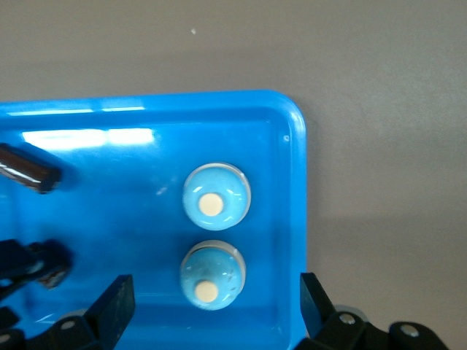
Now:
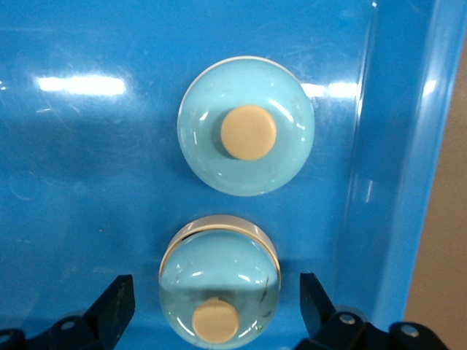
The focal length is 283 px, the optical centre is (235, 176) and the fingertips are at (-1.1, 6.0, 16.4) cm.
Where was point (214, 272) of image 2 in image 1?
[205, 268]
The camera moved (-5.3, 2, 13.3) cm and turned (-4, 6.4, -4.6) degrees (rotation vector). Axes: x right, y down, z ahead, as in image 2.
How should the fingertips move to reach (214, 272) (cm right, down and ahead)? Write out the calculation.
In image 1: (205, 268)
Lens distortion: small
Without the rotation = (205, 268) rotated by (4, -6.4, 4.6) degrees = (167, 244)
Shift in x = 167 - 214 = -47 px
Pixels from centre = 167 - 235 = -68 px
Depth = (focal length · move right - pixels from centre · move ahead) / shift = (283 · (-5.3) - (-68) · 13.3) / (-47) = (-1499.9 - (-904.4)) / (-47) = -595.5 / (-47) = 12.7 cm
Right of the camera = (x - centre x) · depth / focal length = (214 - 235) · 12.7 / 283 = -0.9 cm
Down from the camera = (y - centre y) · depth / focal length = (272 - 176) · 12.7 / 283 = 4.3 cm
From the fingertips = (right, down, depth) - fingertips = (-0.9, 4.3, 12.7) - (-1.1, 6.0, 16.4) = (0.2, -1.7, -3.7) cm
Would closing now pinch that exact spot? no
